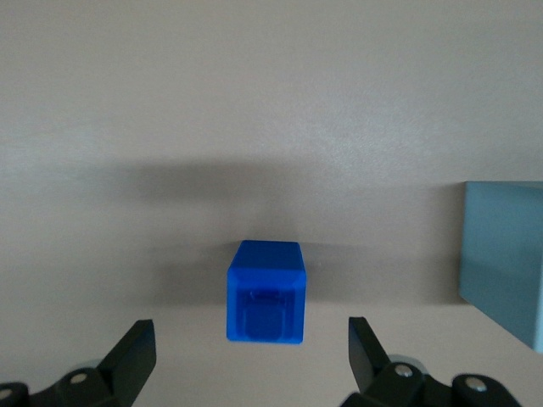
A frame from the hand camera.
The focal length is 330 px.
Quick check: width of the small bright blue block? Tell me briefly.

Roughly 1.7in.

